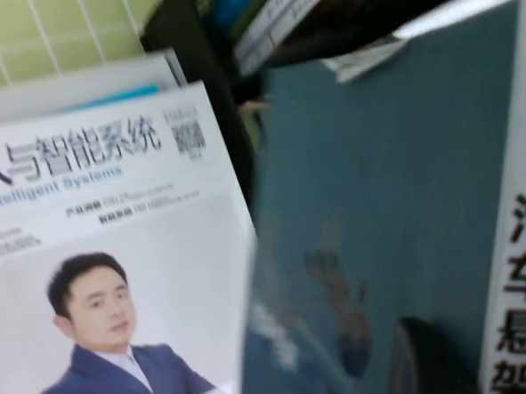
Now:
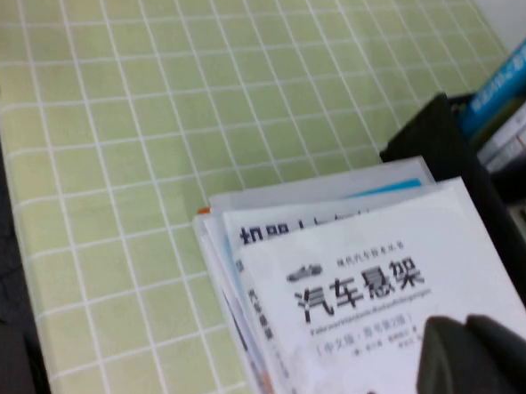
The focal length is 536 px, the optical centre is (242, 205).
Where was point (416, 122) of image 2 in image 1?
[167, 6]
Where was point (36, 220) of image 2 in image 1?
out of view
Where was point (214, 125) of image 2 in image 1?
out of view
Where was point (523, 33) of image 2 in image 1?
out of view
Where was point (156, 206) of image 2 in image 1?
out of view
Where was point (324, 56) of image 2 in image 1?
out of view
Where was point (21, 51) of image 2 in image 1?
out of view
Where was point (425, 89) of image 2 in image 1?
out of view
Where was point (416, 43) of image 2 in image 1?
out of view
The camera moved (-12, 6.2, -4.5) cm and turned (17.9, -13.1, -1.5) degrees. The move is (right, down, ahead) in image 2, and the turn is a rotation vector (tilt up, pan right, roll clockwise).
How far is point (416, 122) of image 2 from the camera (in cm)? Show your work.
In image 1: (167, 6)
Lens distortion: small
With the camera's turn undone = (167, 6) rotated by (-17.9, 13.1, 1.5) degrees = (295, 183)
Shift in x = 295 − 416 = -121 px
Pixels from centre = 295 − 242 = 53 px
Depth = (focal length × move right − pixels from centre × move ahead) ÷ shift = (536 × (-12) − 53 × (-4.5)) ÷ (-121) = (-6432 − (-238.5)) ÷ (-121) = -6193.5 ÷ (-121) = 51.2 cm
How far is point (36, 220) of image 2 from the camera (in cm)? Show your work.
In image 1: out of view, so can't triangulate
Depth ≈ 43.5 cm
